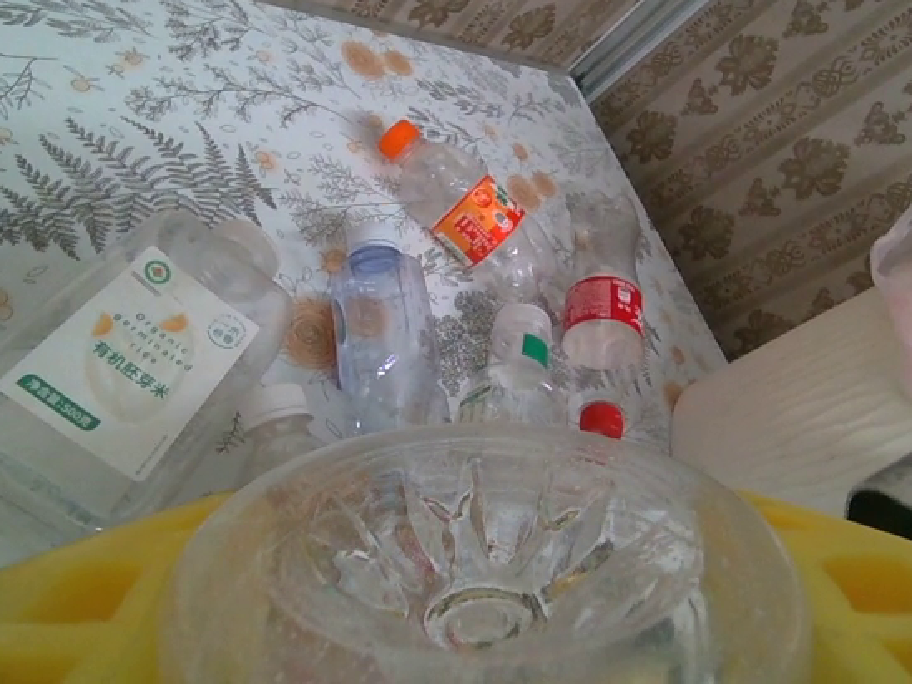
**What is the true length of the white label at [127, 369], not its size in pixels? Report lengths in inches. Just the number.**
3.3

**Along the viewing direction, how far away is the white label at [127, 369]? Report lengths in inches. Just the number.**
9.9

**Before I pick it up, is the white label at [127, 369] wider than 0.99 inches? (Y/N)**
Y

